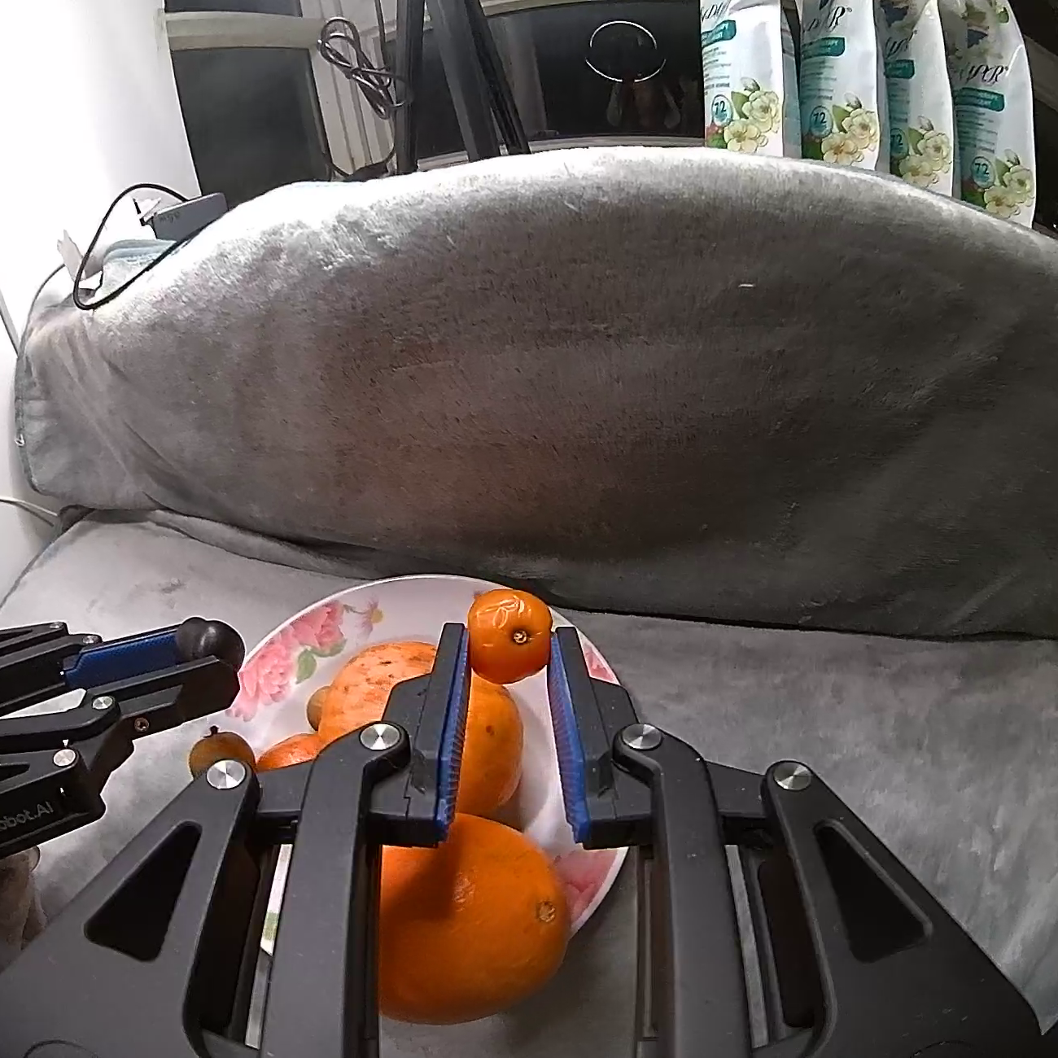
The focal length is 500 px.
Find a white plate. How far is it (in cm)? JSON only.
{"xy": [312, 644], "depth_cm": 21.6}
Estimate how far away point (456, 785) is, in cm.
7.7
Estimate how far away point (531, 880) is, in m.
0.091
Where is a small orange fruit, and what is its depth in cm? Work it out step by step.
Pixel: (510, 622)
Edges: (509, 589), (509, 683)
Apparent size = 683 - 589 = 94 px
Actual size: about 2.3 cm
Depth = focal length * actual size / apparent size = 500 * 2.3 / 94 = 12.2 cm
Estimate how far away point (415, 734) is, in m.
0.082
